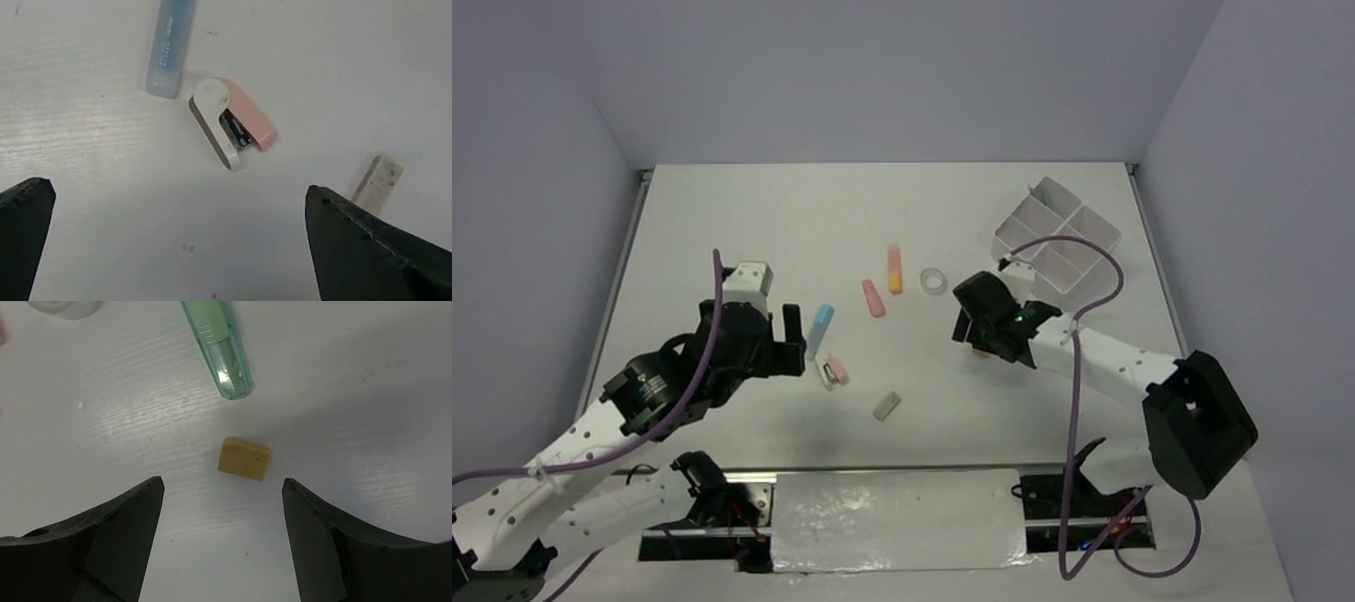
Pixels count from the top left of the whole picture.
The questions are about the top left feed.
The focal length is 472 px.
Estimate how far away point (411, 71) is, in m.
0.37
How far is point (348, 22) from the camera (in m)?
0.37
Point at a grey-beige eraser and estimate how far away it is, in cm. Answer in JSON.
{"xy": [377, 181], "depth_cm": 35.1}
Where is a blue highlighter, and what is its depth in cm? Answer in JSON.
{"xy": [173, 16], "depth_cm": 33.8}
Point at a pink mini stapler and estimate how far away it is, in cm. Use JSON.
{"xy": [232, 123], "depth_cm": 33.0}
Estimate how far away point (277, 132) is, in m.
0.35
